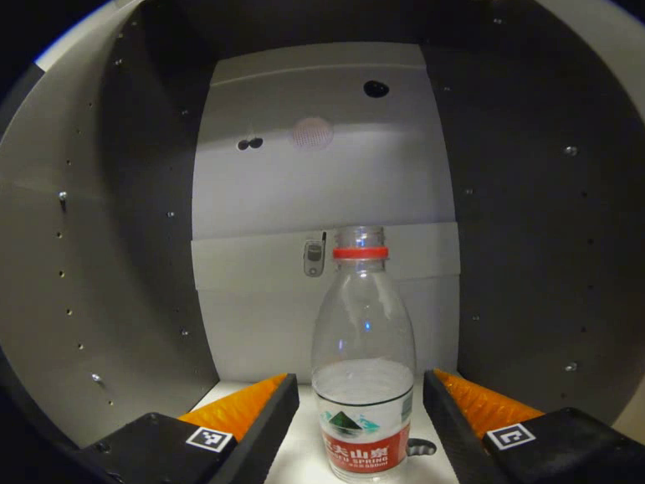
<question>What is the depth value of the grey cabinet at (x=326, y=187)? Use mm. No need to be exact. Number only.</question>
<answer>329</answer>
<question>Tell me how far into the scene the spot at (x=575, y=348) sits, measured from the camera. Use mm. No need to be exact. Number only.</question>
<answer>96</answer>
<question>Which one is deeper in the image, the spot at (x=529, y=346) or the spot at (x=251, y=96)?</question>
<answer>spot at (x=251, y=96)</answer>
